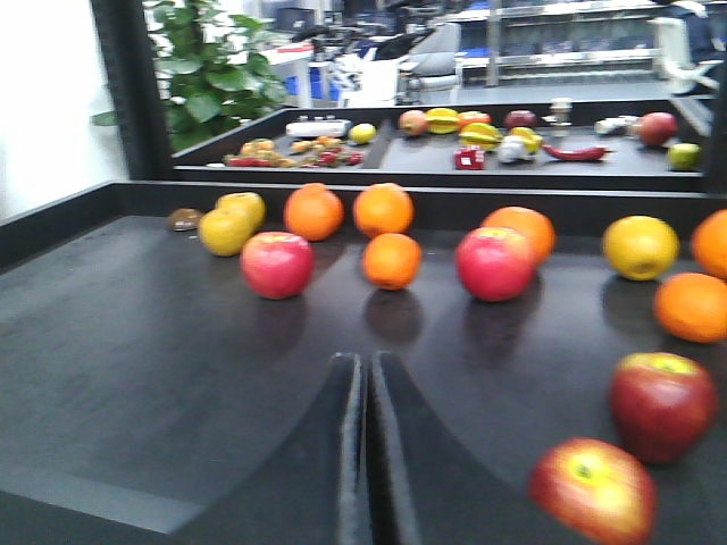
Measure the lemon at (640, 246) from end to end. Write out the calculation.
Real size ≈ 8.2 cm
Edges: (640, 216), (640, 279)
Size in the image = 279 - 216 = 63 px
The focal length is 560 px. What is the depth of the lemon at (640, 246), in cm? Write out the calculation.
Distance from the camera = focal length · real size / size in the image = 560 · 8.2 / 63 = 72.9 cm
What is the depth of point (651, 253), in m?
0.702
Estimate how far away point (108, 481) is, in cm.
47.1
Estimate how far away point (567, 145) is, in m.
1.405
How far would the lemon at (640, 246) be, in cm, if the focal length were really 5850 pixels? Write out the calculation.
Distance from the camera = focal length · real size / size in the image = 5850 · 8.2 / 63 = 761.4 cm
